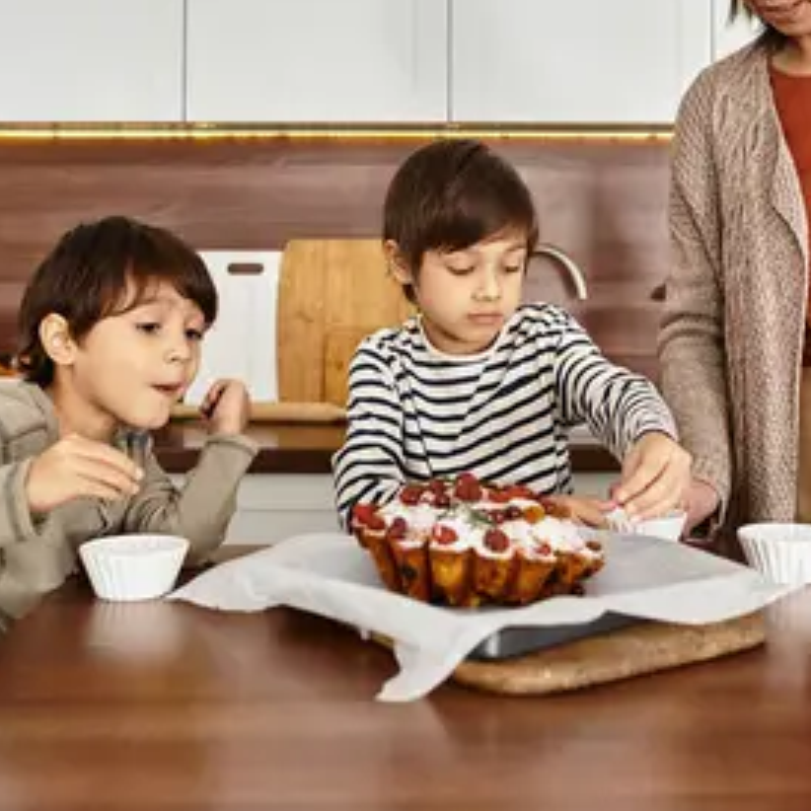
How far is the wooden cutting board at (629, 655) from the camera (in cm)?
89.6
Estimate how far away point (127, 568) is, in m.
1.121
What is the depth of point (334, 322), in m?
2.678
